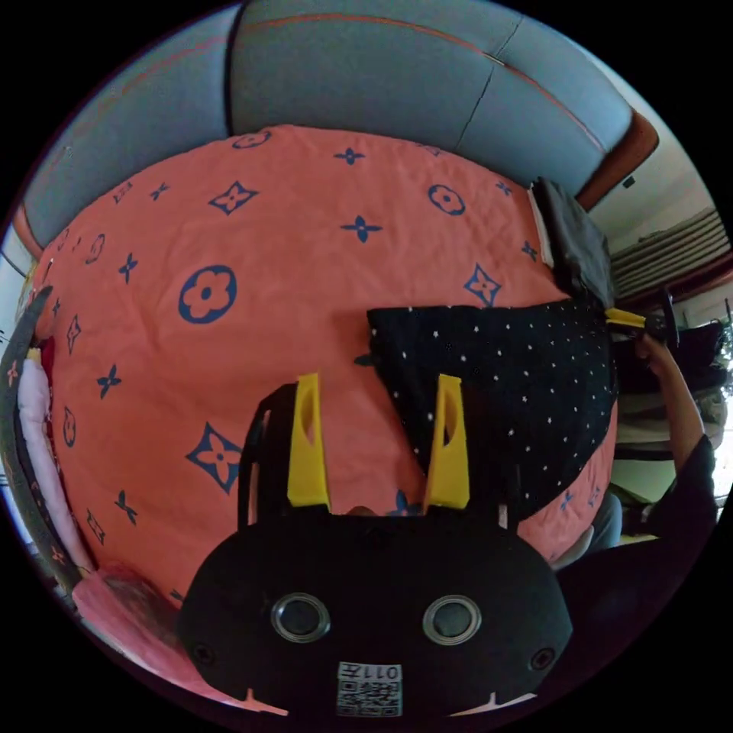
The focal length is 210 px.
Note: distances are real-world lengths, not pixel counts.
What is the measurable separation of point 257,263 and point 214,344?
9.9 centimetres

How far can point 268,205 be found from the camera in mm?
208

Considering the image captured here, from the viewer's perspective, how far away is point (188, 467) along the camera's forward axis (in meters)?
0.16

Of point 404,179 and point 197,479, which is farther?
point 404,179

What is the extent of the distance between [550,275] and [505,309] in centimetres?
21.2

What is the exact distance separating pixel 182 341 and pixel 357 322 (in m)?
0.19

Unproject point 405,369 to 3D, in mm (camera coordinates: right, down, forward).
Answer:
(34, -2, 204)

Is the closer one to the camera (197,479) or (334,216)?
(197,479)

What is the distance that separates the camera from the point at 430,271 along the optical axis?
0.810ft

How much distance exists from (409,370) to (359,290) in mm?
101

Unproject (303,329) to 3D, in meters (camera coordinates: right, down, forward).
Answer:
(-0.065, -0.042, 0.203)

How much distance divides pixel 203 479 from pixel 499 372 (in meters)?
0.34

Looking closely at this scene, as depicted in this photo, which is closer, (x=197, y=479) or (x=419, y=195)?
(x=197, y=479)

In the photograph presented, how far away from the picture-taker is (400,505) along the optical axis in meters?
0.20

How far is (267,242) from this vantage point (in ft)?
0.67

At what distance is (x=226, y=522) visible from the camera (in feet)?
0.52

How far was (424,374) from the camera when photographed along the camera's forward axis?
0.21 meters

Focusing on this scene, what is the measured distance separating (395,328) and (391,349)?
2.2 centimetres

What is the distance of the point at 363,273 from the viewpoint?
225 mm

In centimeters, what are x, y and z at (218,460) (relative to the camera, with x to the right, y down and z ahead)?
(-14.6, 8.5, 16.7)

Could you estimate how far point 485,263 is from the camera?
275 mm
